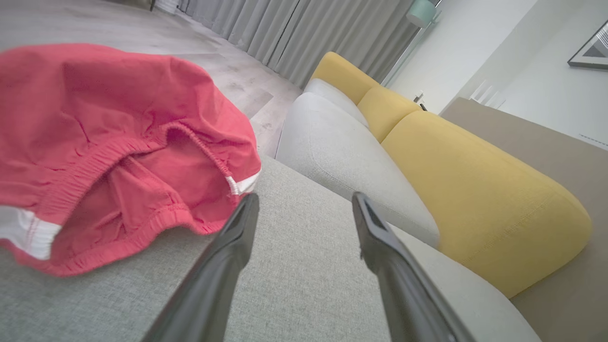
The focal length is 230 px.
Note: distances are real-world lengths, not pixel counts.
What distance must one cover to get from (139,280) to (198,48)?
2.53 metres

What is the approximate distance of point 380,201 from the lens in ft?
2.27

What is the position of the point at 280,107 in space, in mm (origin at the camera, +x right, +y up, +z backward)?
(-220, 694, -2158)

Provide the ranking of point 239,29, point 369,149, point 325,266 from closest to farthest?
point 325,266 → point 369,149 → point 239,29

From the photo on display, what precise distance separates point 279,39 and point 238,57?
2.605 ft

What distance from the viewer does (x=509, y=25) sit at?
1523mm

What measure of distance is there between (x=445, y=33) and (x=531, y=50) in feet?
3.49

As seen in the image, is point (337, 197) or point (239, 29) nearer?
point (337, 197)

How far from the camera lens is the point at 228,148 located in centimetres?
23.9

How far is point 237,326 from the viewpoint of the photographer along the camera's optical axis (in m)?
0.17

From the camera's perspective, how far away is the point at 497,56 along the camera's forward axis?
1551 mm

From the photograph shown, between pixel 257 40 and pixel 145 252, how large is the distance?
12.276 feet

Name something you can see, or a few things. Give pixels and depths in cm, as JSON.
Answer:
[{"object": "garment", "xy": [109, 143], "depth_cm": 16.1}]

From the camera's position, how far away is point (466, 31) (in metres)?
2.00

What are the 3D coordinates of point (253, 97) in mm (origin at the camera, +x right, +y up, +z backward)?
(-418, 703, -1924)

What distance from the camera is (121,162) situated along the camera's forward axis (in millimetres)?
170

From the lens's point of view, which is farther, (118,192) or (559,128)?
(559,128)

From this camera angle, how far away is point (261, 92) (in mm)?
2166
